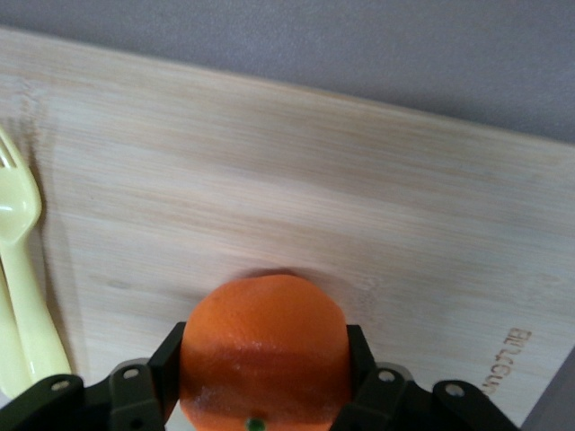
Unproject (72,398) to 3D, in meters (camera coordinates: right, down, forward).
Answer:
(-0.064, 0.052, 0.101)

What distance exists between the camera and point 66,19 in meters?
0.14

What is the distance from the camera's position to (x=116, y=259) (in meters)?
0.17

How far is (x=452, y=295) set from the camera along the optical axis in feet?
0.53

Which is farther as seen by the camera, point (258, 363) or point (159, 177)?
point (159, 177)

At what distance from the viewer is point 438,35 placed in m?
0.13

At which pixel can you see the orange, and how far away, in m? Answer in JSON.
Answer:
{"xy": [263, 341], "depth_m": 0.121}

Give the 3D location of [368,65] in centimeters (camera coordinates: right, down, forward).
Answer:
(3.2, -6.2, 13.9)

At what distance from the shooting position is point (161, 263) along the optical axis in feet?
0.55

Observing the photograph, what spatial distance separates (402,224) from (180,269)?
10.5 centimetres

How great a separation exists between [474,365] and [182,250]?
0.16 meters

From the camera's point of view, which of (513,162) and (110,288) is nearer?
(513,162)

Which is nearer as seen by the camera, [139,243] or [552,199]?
[552,199]

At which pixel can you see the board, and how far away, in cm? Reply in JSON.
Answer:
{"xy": [269, 198], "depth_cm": 15.0}

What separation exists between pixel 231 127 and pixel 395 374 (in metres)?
0.11

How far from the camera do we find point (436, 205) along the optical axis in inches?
5.73

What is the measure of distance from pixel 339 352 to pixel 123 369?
0.07 m

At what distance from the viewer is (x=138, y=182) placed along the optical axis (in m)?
0.15

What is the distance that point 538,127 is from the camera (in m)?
0.14
